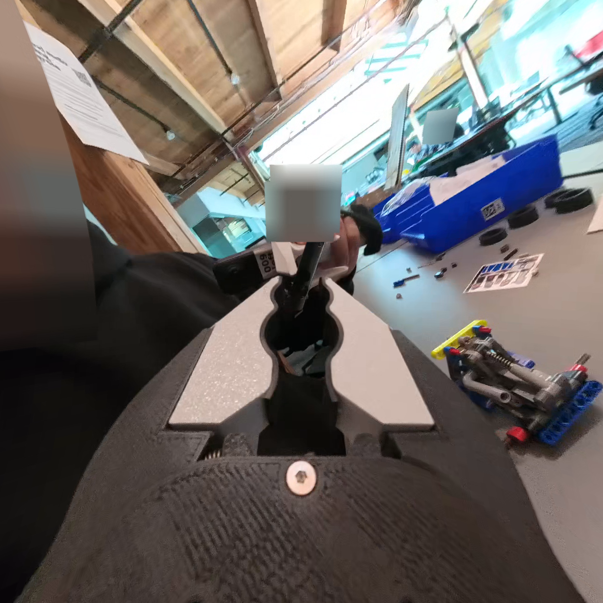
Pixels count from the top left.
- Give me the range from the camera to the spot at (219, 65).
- Around 347.2 centimetres.
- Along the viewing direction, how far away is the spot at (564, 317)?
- Around 25.2 centimetres.
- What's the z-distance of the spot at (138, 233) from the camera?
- Around 83.2 centimetres.
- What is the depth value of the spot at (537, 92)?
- Around 316.1 centimetres.
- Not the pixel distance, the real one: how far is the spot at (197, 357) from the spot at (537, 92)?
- Around 502.9 centimetres.
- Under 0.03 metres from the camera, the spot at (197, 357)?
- No.
